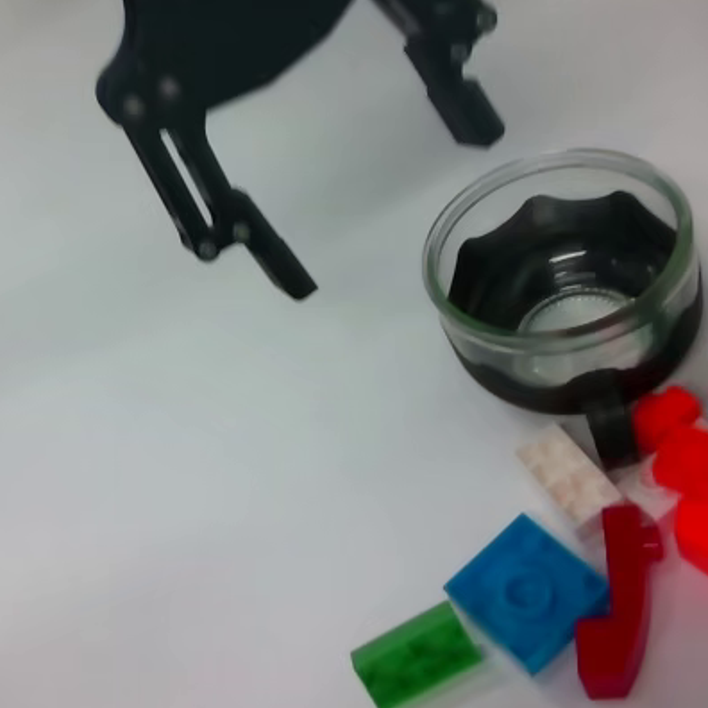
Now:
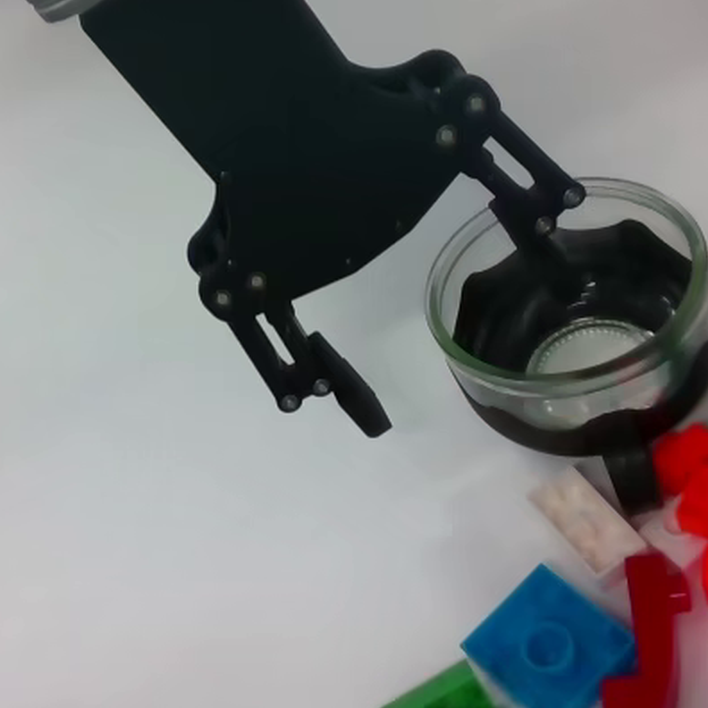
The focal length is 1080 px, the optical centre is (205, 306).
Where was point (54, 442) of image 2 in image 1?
[58, 394]
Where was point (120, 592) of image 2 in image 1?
[119, 536]
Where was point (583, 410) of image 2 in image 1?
[568, 368]
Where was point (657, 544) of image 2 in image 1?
[632, 497]
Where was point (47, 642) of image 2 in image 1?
[47, 581]
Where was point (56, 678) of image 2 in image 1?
[55, 615]
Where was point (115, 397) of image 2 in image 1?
[118, 353]
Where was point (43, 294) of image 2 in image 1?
[50, 253]
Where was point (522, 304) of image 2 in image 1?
[515, 271]
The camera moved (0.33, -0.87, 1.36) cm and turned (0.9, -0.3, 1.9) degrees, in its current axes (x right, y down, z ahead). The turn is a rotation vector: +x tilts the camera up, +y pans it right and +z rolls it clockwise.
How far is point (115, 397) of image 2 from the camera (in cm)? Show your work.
Same point in image 1: (118, 353)
Lens distortion: small
Without the rotation = (118, 353) rotated by (-0.9, 0.3, -1.9) degrees = (126, 373)
Shift in y = 373 - 397 = -24 px
Pixels from centre = 373 - 306 = 67 px
Depth = (focal length * move down - pixels from centre * move ahead) / shift = (1080 * (-0.87) - 67 * 1.36) / (-24) = (-939.6 - 91.12) / (-24) = -1030.72 / (-24) = 42.9 cm
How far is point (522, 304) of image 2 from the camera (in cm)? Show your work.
Same point in image 1: (515, 271)
Lens distortion: small
Without the rotation = (515, 271) rotated by (-0.9, 0.3, -1.9) degrees = (520, 278)
Shift in y = 278 - 304 = -26 px
Pixels from centre = 278 - 306 = -28 px
Depth = (focal length * move down - pixels from centre * move ahead) / shift = (1080 * (-0.87) - (-28) * 1.36) / (-26) = (-939.6 - (-38.08)) / (-26) = -901.52 / (-26) = 34.7 cm
